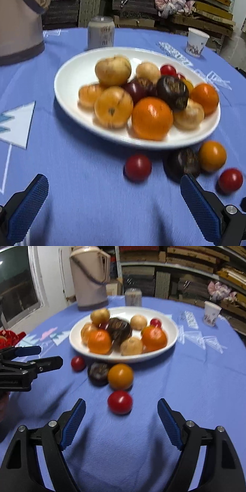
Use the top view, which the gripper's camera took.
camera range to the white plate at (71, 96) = 23 cm
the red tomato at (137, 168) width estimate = 3 cm
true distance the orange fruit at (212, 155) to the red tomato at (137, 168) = 9 cm
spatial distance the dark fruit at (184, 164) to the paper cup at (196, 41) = 44 cm
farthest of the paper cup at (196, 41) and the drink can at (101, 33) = The paper cup
